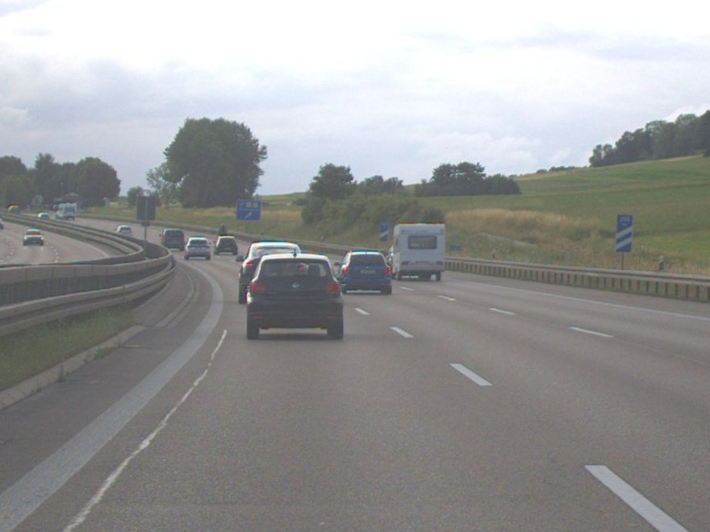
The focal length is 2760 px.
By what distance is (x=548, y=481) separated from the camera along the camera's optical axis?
58.8 ft

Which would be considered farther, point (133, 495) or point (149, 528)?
point (133, 495)

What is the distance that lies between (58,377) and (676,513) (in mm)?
14742

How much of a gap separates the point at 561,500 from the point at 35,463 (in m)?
4.13

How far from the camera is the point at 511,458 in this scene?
66.0ft

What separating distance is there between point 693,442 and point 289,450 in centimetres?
335

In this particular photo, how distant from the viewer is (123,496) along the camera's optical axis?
16.8 metres

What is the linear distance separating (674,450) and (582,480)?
2.54 meters

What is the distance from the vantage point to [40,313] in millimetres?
32496

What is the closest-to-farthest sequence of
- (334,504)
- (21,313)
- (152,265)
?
(334,504) → (21,313) → (152,265)

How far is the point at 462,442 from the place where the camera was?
2153 centimetres

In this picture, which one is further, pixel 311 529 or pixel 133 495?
pixel 133 495

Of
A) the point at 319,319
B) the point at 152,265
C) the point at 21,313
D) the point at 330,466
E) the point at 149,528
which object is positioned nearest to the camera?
the point at 149,528

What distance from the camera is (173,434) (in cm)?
2231

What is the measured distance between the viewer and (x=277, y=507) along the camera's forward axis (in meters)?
16.3

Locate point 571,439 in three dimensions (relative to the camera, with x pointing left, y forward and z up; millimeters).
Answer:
(-1727, 22011, -1375)

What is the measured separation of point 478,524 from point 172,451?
543cm

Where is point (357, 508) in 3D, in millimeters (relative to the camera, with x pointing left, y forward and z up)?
(-10, 16248, -1415)

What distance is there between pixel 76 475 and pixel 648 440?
5553 mm

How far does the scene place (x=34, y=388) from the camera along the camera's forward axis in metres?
27.7

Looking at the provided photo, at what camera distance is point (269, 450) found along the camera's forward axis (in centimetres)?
2032

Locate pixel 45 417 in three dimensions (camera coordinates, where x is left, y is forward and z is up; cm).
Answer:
(273, 2441, -133)

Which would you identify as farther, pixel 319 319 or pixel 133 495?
pixel 319 319
